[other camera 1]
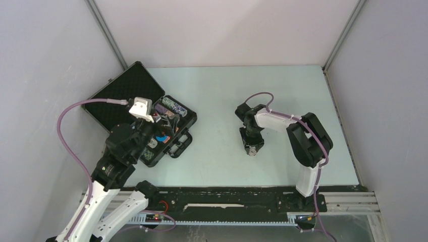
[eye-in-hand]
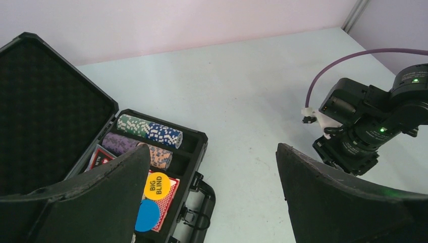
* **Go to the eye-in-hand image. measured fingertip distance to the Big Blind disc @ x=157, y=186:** 27.6 centimeters
